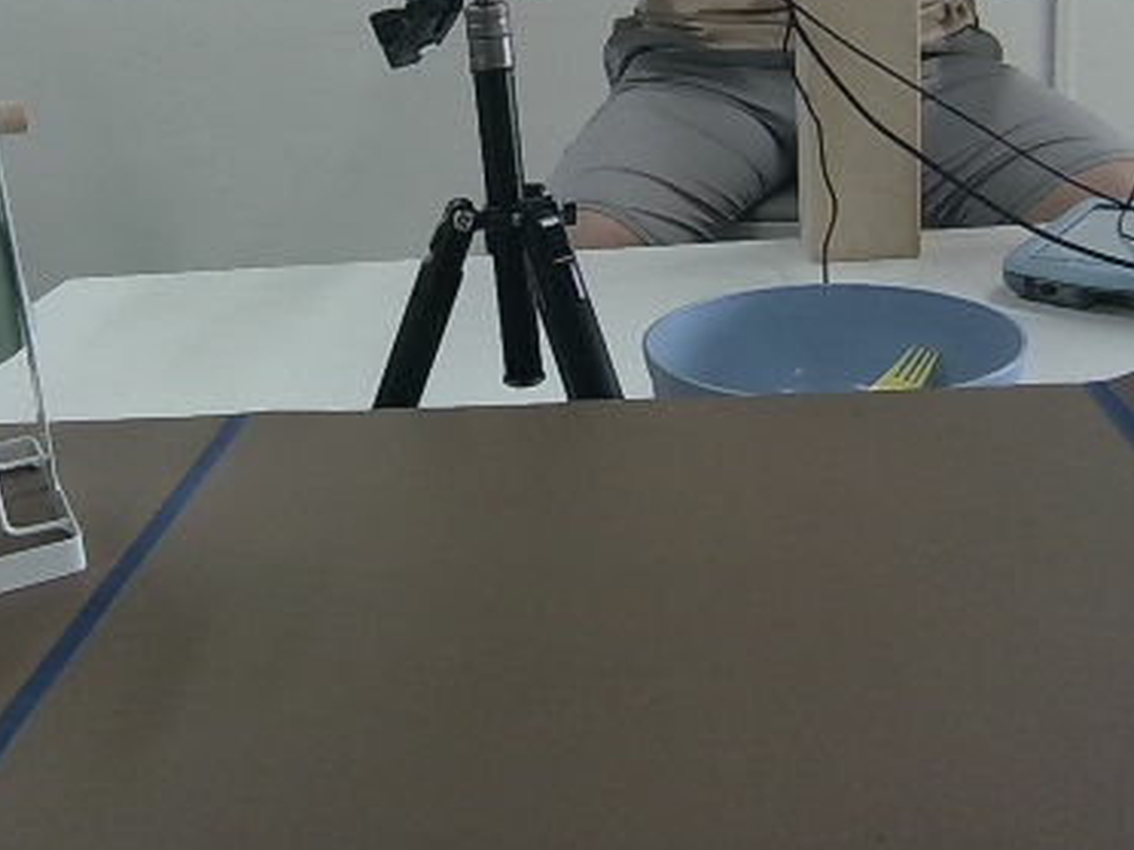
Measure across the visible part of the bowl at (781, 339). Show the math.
Real size: about 19.6 cm
Opposite edges: (644, 345), (1019, 330)
Size in pixels = sqrt((1019 - 644)^2 + (345 - 330)^2) = 375 px
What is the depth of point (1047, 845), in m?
0.351
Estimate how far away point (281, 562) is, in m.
0.540
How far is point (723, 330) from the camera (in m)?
0.818
